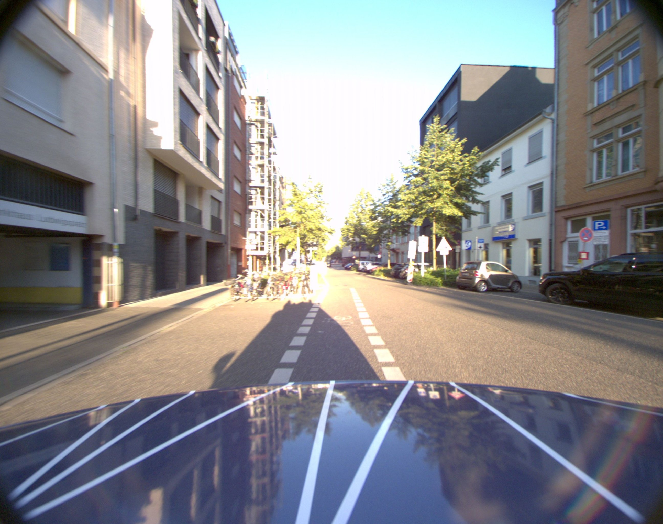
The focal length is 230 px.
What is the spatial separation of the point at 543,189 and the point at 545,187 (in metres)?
0.52

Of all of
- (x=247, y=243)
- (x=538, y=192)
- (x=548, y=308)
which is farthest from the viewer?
(x=247, y=243)

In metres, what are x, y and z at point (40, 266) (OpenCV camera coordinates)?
(-8.99, 0.07, 7.17)

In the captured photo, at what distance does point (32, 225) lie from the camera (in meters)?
5.48

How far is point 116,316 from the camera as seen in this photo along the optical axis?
6.80 metres

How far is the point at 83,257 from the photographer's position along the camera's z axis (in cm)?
707

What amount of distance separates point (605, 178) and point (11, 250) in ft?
76.9

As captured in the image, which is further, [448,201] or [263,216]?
[263,216]

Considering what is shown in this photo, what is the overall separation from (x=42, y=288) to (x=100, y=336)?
4380mm

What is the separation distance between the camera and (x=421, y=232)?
29.9 m

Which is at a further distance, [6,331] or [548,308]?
[548,308]

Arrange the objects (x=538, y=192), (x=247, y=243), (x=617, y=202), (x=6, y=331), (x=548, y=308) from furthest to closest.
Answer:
(x=247, y=243)
(x=538, y=192)
(x=617, y=202)
(x=548, y=308)
(x=6, y=331)

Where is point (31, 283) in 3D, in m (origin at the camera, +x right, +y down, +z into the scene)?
(-9.31, 0.59, 7.19)

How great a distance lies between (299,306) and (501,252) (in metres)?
16.4

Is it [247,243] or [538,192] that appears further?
[247,243]

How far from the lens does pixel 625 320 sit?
21.0 ft

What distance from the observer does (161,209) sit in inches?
391

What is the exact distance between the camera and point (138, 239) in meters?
8.56

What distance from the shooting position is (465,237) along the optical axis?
69.9 feet

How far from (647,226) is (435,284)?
8911 mm

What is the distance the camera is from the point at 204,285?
13518 mm

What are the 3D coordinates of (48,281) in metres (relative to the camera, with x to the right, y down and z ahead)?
(-8.83, 0.52, 7.23)

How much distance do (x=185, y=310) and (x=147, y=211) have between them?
4.33 meters
